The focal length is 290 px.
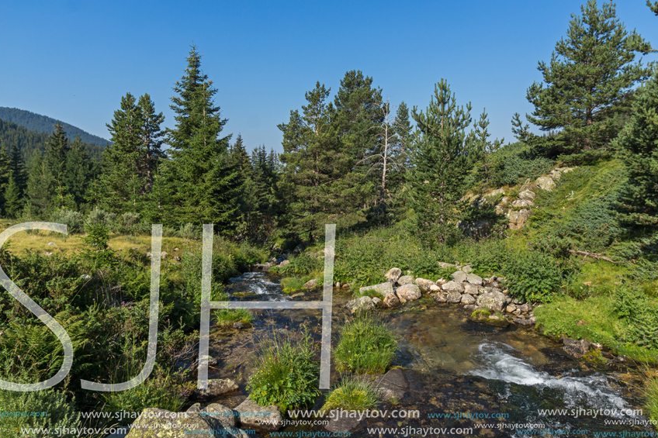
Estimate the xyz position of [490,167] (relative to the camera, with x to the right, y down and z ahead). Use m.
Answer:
(12.90, -4.10, 23.01)

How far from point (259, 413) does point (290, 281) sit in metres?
10.3

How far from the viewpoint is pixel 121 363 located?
5.72 metres

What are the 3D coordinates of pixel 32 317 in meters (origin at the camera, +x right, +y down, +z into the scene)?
(-4.89, 1.62, 5.07)

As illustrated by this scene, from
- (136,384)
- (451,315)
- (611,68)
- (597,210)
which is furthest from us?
(611,68)

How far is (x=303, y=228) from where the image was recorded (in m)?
24.3

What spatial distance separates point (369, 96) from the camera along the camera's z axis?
33153 mm

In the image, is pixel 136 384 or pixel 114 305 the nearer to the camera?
pixel 136 384

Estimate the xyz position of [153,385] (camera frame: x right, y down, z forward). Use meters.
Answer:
(-3.04, 2.89, 5.30)

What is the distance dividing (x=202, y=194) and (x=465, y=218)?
57.5 feet

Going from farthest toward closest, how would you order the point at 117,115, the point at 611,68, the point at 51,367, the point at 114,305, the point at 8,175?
the point at 8,175 → the point at 117,115 → the point at 611,68 → the point at 114,305 → the point at 51,367

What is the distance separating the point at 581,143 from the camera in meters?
19.1

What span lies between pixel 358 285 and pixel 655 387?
10313 mm

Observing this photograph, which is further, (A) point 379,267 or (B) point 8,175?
(B) point 8,175

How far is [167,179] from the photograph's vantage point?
26.5m

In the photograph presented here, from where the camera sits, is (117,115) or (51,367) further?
(117,115)

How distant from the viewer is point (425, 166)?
16771 millimetres

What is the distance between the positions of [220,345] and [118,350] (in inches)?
115

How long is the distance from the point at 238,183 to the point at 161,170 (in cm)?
880

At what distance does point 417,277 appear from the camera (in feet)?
47.6

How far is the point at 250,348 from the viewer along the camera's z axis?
8.27m

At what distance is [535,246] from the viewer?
501 inches

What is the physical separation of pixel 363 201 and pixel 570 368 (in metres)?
18.0
